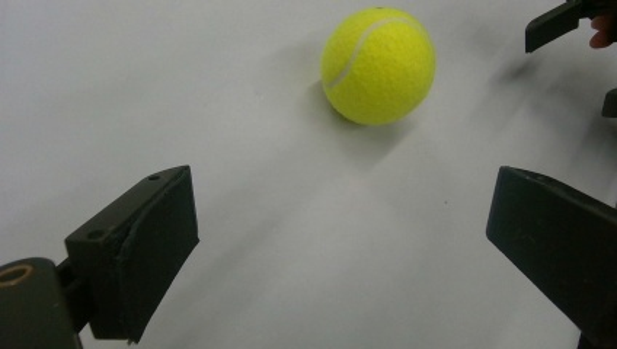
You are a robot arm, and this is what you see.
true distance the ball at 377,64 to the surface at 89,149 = 152 millimetres
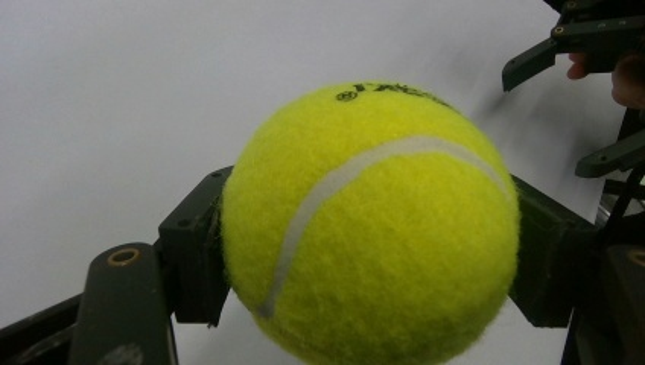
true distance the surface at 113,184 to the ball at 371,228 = 172 millimetres
